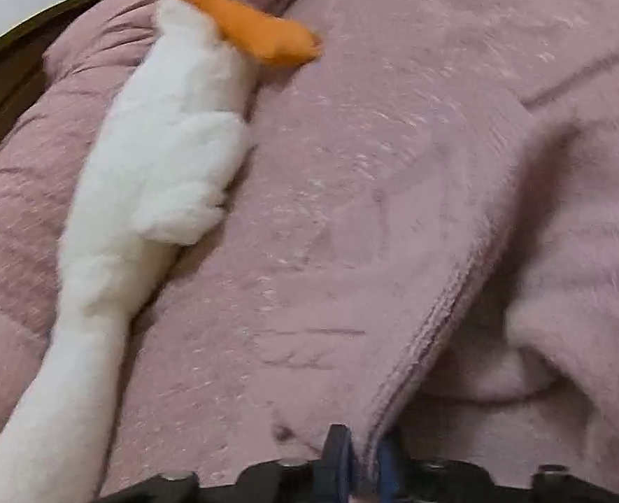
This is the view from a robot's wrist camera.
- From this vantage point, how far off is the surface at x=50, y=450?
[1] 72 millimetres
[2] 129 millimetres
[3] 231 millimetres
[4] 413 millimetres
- [4]
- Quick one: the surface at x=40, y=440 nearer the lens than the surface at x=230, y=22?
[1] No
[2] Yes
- [2]
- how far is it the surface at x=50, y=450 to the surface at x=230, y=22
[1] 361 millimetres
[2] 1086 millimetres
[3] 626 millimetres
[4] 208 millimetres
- [3]
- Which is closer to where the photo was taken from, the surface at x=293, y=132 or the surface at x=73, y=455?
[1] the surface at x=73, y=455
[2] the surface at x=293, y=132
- [1]
